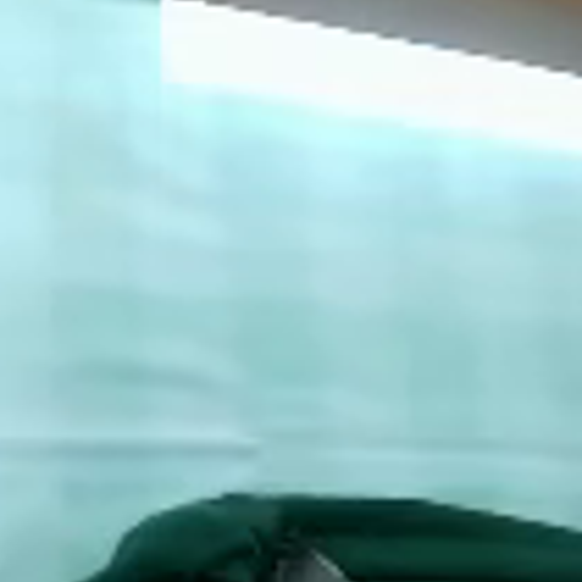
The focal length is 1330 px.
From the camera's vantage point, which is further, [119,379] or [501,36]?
[501,36]

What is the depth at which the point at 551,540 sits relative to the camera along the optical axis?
1.808 ft

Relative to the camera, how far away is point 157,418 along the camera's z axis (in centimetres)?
50.2

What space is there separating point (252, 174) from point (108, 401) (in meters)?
0.13

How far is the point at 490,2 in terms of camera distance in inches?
26.07

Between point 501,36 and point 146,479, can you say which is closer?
point 146,479

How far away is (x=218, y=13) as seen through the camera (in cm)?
59.0

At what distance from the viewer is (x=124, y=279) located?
52.0cm

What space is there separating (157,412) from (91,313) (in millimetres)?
46

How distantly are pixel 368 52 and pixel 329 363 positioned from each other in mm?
159

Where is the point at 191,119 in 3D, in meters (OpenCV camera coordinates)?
(-0.042, -0.072, 0.564)

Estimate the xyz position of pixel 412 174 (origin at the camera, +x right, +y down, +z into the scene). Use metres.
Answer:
(0.055, -0.052, 0.604)

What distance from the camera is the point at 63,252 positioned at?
513 mm

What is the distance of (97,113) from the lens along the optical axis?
0.55 meters

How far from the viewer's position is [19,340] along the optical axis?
1.609 feet

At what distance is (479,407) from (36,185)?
0.679ft

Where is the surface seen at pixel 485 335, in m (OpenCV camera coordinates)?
(0.085, 0.020, 0.586)

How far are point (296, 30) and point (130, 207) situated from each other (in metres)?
0.13

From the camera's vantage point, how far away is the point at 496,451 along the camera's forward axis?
563 mm

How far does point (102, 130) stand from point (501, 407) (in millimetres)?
205
